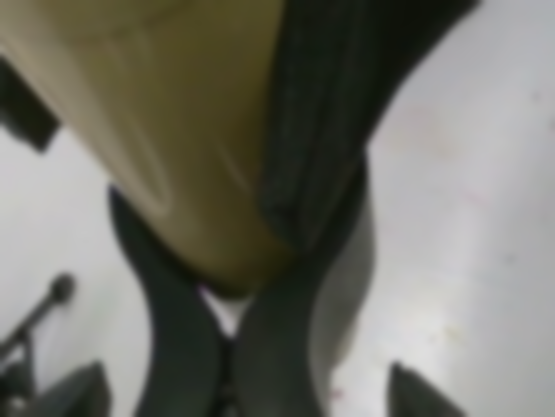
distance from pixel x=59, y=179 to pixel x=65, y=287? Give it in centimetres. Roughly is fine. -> 10 cm
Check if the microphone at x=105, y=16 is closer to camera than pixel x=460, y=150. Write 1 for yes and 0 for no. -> 1
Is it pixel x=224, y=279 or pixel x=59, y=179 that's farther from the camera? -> Pixel x=59, y=179
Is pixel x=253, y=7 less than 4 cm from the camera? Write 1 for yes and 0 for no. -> 0
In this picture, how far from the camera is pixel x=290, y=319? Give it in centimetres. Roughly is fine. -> 11 cm
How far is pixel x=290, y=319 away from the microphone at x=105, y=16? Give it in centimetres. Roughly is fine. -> 6 cm
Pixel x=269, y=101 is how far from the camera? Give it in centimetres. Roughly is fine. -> 9 cm
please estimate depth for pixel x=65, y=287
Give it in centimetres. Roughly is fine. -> 50 cm
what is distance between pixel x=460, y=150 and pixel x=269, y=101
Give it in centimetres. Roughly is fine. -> 44 cm
